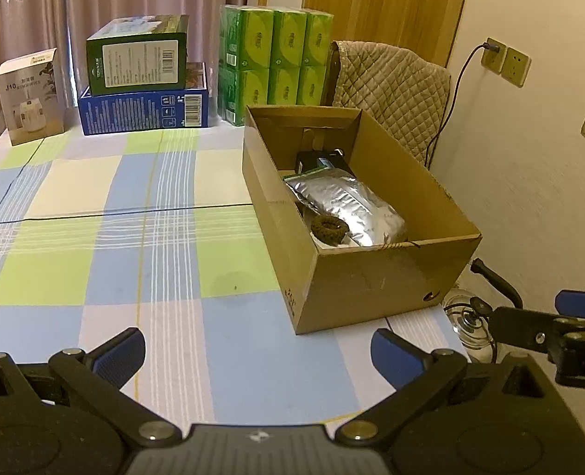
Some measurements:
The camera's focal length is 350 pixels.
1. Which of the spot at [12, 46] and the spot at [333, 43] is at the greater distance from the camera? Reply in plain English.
Probably the spot at [12, 46].
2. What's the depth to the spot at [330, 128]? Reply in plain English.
The spot at [330, 128] sits about 59.3 cm away.
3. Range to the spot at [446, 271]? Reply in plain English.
38.7 cm or so.
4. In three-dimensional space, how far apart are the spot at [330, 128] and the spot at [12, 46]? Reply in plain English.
Approximately 165.4 cm.
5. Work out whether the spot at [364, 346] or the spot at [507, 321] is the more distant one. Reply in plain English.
My answer is the spot at [364, 346].
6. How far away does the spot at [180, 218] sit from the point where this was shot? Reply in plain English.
I'd estimate 49.9 cm.
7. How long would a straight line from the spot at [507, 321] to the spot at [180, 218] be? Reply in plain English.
roughly 45.2 cm
